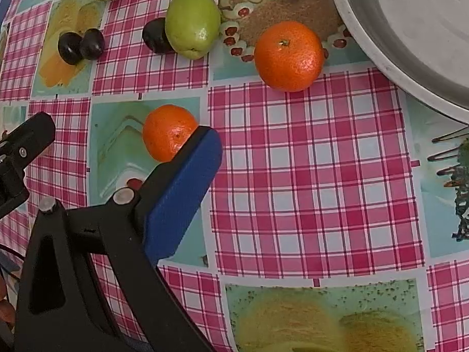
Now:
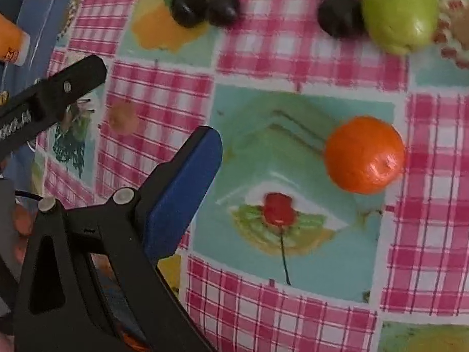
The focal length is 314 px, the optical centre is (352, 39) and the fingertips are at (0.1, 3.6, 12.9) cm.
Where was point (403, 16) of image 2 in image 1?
[181, 26]
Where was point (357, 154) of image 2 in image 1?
[158, 130]
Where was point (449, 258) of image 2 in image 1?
[257, 221]
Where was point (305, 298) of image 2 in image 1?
[166, 266]
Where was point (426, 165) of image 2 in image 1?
[225, 142]
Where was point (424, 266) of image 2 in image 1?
[240, 230]
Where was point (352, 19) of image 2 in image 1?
[162, 37]
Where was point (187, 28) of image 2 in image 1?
[73, 66]
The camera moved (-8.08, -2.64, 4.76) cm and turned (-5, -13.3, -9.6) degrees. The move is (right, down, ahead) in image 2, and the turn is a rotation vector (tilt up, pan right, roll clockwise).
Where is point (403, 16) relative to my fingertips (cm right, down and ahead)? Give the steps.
Match in image 1: (181, 26)
Lens distortion: too large to triangulate
Depth ≈ 14.3 cm
Right of the camera = (x − centre x) × depth ÷ focal length = (403 − 352) × 14.3 ÷ 314 = 2.3 cm
Down from the camera = (y − centre y) × depth ÷ focal length = (16 − 39) × 14.3 ÷ 314 = -1.0 cm
Offset = (right, down, depth) − fingertips = (2.3, -1.0, 14.3) − (0.1, 3.6, 12.9) = (2.2, -4.6, 1.4) cm
Between the fingers? no
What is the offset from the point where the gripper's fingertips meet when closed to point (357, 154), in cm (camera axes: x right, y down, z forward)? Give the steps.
Match in image 1: (158, 130)
Lens distortion: too large to triangulate
Depth ≈ 12.6 cm
Right of the camera ≈ 0.2 cm
Down from the camera ≈ 4.8 cm
Offset = (right, down, depth) − fingertips = (0.2, 4.8, 12.6) − (0.1, 3.6, 12.9) = (0.1, 1.2, -0.3) cm
Between the fingers? maybe
